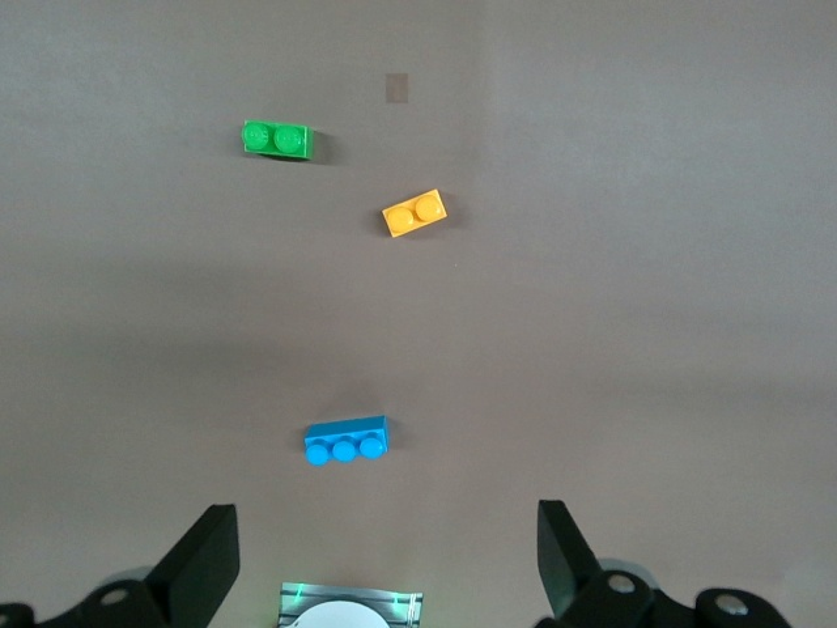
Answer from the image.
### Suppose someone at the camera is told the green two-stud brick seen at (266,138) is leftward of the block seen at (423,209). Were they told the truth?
yes

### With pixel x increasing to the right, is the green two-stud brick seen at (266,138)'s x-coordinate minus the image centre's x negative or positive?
negative

